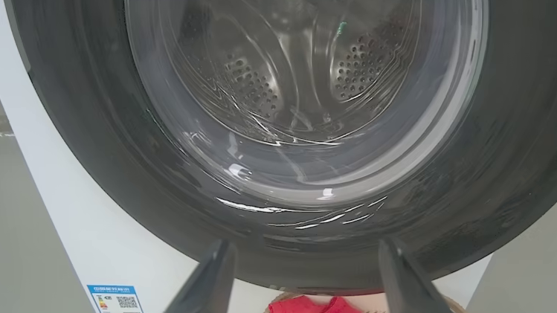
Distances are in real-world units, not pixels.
Q: Distance between the point at column 535, row 277 and the point at column 125, row 220 please
Roughly is fine. Say it as you would aloud.
A: Eighty-five centimetres.
Q: What's the camera depth reading for the point at column 555, row 21? Roughly is fine. Say it as you would aloud.
A: Thirty-one centimetres.
Q: From where the camera sits, does the point at column 541, row 36 lie nearer than the point at column 98, row 224?
A: Yes.
Q: I want to know how far the point at column 510, row 279 is from the camera. Roughly is fine. Say it as you would aloud.
A: Seventy-three centimetres.
